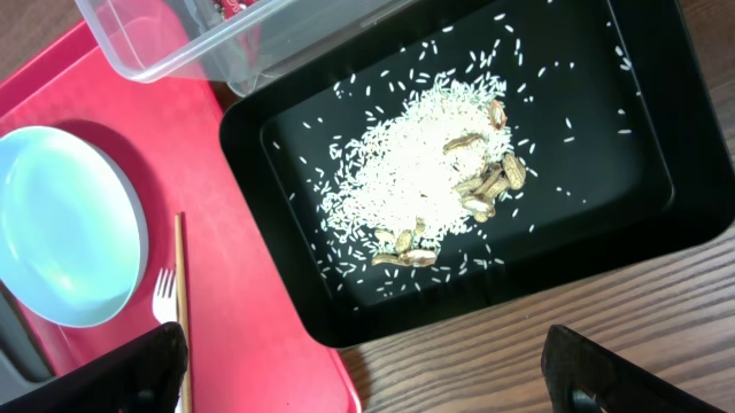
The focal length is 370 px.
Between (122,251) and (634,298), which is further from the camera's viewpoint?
(122,251)

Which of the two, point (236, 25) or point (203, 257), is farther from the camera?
point (203, 257)

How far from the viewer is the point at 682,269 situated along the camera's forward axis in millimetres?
242

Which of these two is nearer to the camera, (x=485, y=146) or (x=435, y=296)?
(x=485, y=146)

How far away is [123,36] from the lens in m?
0.197

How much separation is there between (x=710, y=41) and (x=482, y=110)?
0.132 m

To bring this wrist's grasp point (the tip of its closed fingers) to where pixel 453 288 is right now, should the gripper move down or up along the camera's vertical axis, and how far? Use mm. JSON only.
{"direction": "down", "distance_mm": 26}

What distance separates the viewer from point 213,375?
344 mm

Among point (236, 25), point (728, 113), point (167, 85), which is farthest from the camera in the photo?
point (167, 85)

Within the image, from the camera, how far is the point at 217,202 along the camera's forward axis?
309 mm

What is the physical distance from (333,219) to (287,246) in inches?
1.57

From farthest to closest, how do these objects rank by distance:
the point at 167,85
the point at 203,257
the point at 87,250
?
the point at 87,250, the point at 203,257, the point at 167,85

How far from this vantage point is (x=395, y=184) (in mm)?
270

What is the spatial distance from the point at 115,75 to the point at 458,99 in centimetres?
28.1

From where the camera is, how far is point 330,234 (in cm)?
29.2

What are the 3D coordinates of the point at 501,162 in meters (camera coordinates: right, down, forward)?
(0.093, -0.029, 0.252)

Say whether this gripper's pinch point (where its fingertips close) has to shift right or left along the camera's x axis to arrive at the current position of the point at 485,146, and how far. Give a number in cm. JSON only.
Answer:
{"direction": "right", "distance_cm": 8.1}

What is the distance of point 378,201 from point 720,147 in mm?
196

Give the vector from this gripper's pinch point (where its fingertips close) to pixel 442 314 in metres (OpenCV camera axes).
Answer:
(0.053, 0.039, 0.157)

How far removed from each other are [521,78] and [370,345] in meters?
0.230

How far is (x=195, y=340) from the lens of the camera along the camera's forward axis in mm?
341

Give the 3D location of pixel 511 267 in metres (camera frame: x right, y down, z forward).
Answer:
(0.104, 0.044, 0.262)

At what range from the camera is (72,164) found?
0.327m

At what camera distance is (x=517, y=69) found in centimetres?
24.0

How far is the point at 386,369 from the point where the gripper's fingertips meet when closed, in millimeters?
234

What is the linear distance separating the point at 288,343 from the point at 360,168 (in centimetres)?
16.4

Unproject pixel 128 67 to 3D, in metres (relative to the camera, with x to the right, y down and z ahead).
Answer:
(-0.122, -0.072, 0.191)
